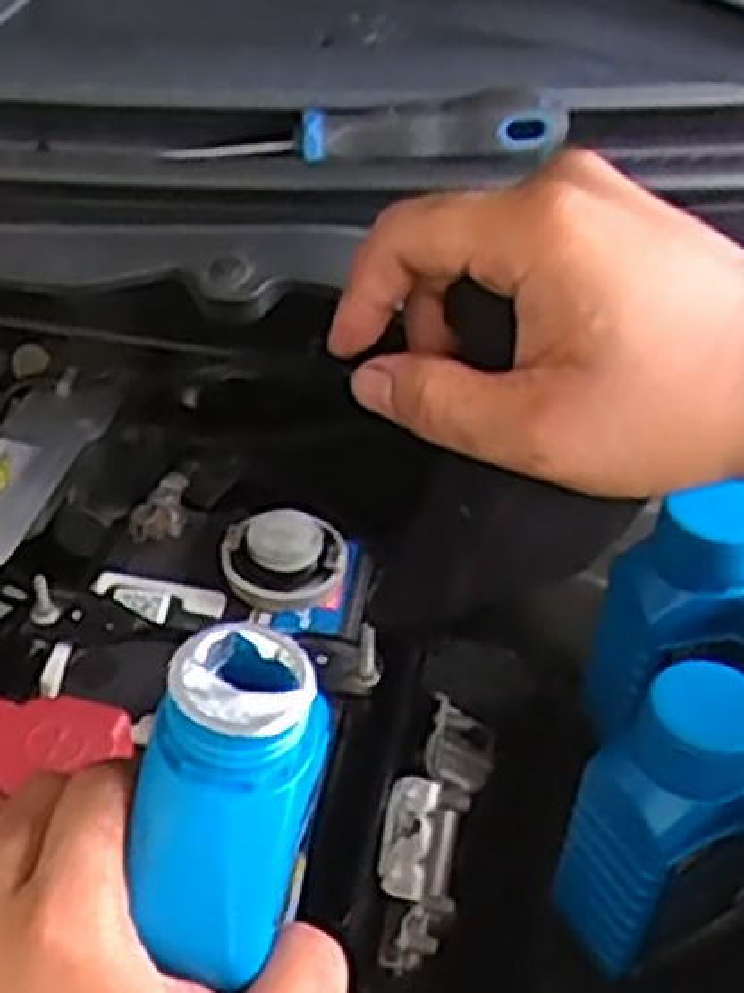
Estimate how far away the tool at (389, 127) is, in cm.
45.1
